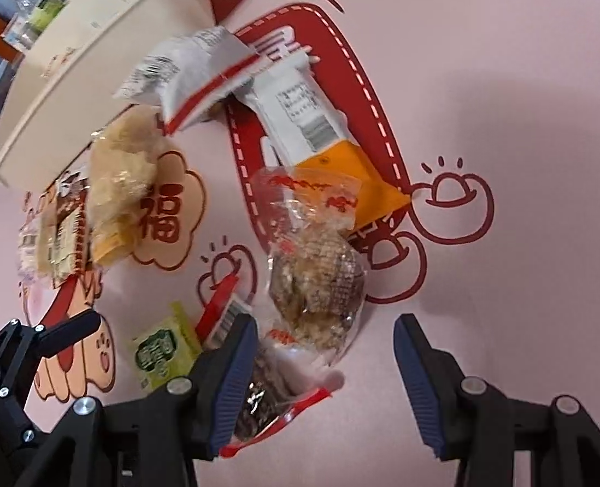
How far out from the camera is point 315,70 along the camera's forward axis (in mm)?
198

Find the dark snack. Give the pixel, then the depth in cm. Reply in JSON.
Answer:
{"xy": [264, 394], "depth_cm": 15.1}

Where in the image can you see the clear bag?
[318, 285]

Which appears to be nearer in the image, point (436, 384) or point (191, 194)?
point (436, 384)

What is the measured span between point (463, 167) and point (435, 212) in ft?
0.09

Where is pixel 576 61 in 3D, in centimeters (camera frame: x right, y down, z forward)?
(16.9, -11.3, 13.0)

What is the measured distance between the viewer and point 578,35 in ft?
0.42

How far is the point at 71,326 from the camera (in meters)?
0.19

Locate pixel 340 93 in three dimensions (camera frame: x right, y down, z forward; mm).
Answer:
(24, -91, 187)

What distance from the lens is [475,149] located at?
5.92 inches

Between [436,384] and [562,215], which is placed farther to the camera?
[562,215]

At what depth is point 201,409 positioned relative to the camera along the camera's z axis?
72mm

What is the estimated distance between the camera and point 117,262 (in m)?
0.24

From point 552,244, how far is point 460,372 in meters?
0.10

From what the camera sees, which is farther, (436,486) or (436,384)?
(436,486)

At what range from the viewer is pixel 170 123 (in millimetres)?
172

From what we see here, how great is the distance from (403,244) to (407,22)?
0.495 feet

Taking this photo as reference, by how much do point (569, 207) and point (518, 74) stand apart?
0.275ft

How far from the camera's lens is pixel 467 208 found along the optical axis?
147 mm
